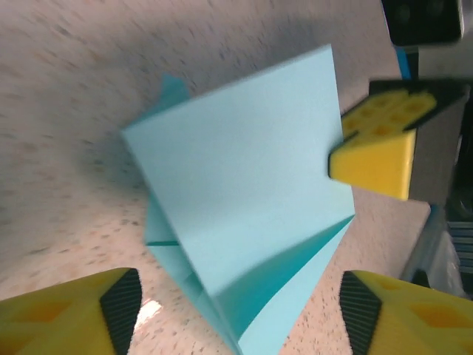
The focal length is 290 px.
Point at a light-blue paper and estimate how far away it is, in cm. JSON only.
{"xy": [248, 221], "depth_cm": 13.5}
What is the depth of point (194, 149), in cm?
11.6
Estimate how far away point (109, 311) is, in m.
0.073
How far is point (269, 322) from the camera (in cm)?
15.6
